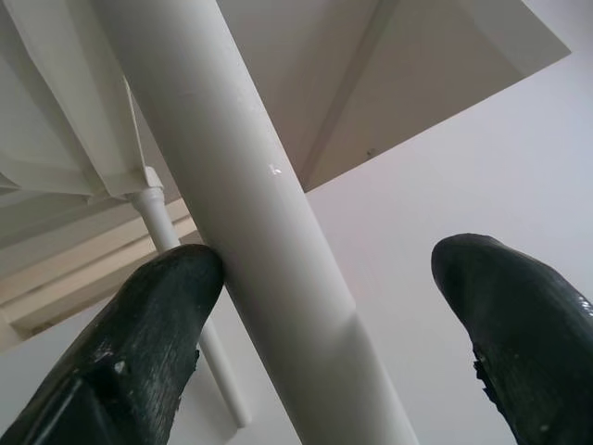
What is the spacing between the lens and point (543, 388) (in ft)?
0.200

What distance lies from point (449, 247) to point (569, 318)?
3.3 cm

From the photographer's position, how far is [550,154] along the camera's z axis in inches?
32.27

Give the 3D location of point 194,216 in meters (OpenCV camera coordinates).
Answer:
(-0.027, 0.000, 0.098)

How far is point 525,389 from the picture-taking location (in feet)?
0.212

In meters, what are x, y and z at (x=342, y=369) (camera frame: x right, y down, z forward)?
(0.011, 0.036, 0.087)

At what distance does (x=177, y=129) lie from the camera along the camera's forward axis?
0.293 ft

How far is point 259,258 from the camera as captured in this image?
0.293 ft

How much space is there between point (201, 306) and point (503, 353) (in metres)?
0.062

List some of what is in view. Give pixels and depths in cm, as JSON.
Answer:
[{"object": "white leg", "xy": [232, 212], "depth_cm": 9.0}]

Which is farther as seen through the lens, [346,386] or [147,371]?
[346,386]

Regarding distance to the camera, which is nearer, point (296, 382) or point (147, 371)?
point (147, 371)

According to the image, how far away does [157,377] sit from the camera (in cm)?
6.5

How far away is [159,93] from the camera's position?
0.290ft

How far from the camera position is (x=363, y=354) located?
92mm

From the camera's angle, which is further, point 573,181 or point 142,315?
point 573,181

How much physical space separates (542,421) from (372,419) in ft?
0.122

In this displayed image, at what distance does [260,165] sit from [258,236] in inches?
0.68
